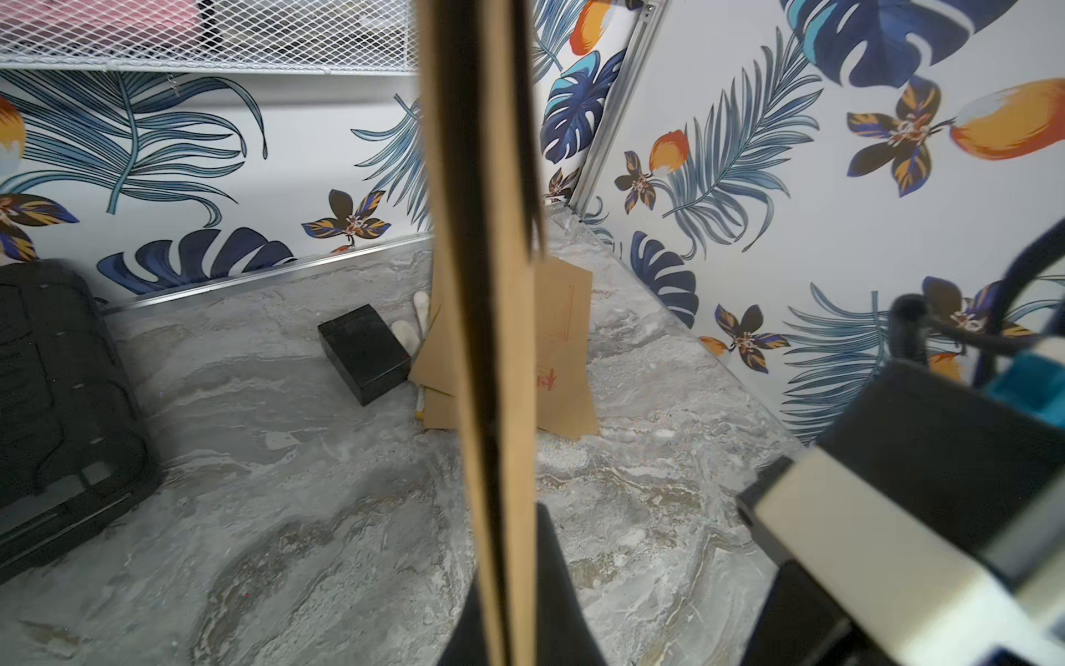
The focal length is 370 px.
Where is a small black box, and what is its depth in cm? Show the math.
Position in the image: (364, 351)
Edge pixels: (341, 316), (391, 389)
Size in the image = sqrt((391 - 341)^2 + (389 - 316)^2) = 88 px
Actual size ≈ 11.1 cm
Distance = focal length * actual size / size in the image = 370 * 11.1 / 88 = 46.7 cm
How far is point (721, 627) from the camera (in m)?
0.411
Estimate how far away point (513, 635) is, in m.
0.065
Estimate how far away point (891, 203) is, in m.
0.490
